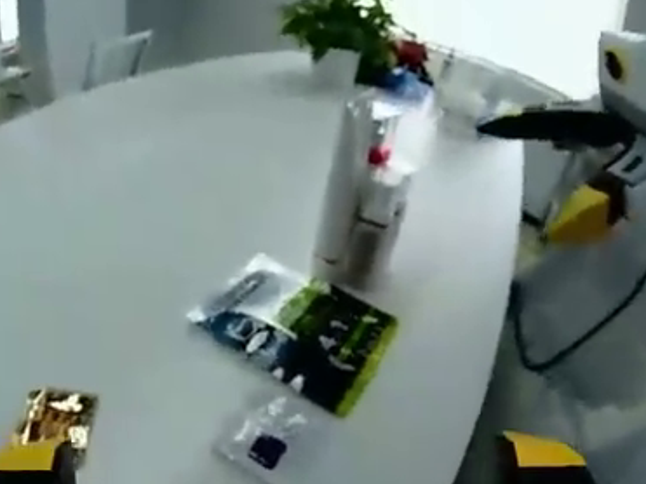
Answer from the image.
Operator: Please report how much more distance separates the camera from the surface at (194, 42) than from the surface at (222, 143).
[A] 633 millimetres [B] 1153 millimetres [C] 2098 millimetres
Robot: [C]
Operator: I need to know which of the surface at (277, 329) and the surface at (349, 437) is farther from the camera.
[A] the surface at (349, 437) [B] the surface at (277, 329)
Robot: [B]
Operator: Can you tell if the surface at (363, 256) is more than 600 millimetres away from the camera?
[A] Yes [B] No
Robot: [B]
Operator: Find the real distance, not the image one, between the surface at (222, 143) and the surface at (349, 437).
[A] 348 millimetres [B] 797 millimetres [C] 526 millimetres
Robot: [C]
